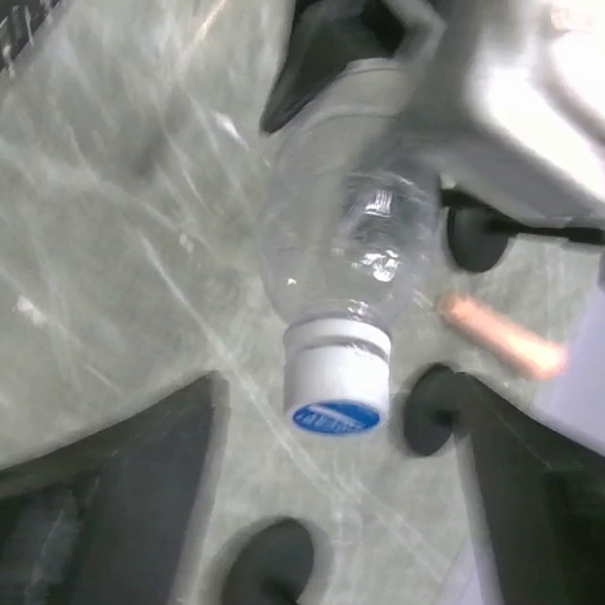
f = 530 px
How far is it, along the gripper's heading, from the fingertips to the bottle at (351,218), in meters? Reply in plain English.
To be level with the bottle at (351,218), the gripper must still advance 0.051 m.
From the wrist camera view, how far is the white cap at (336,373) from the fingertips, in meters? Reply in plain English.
The separation between the fingertips and the white cap at (336,373) measures 0.006 m.
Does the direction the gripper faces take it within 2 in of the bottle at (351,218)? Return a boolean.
true
